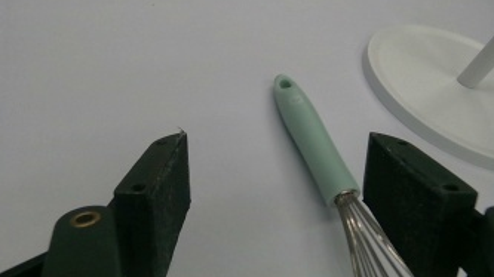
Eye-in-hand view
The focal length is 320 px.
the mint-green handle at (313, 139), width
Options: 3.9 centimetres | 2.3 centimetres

2.3 centimetres

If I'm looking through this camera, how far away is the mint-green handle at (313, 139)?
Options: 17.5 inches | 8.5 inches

8.5 inches

